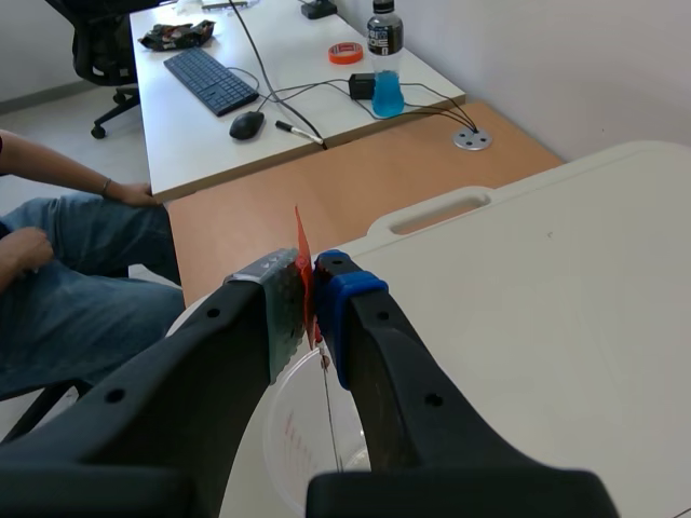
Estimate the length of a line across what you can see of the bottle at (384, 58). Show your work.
Actual size ≈ 5.5 cm
Edges: (372, 58), (400, 58)
Size in pixels = 400 − 372 = 28 px
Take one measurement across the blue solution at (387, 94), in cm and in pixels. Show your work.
Actual size ≈ 5.9 cm
Edges: (374, 94), (402, 94)
Size in pixels = 402 − 374 = 28 px
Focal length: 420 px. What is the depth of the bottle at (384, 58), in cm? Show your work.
Distance from the camera = focal length × actual size / size in pixels = 420 × 5.5 / 28 = 82.5 cm
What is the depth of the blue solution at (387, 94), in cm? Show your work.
Distance from the camera = focal length × actual size / size in pixels = 420 × 5.9 / 28 = 88.5 cm
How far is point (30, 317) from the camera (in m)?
0.789
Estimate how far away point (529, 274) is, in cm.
34.4
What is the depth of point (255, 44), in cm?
121.4
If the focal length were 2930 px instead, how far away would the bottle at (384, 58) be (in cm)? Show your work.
Distance from the camera = focal length × actual size / size in pixels = 2930 × 5.5 / 28 = 575.5 cm
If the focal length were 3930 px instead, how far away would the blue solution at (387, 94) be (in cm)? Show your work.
Distance from the camera = focal length × actual size / size in pixels = 3930 × 5.9 / 28 = 828.1 cm
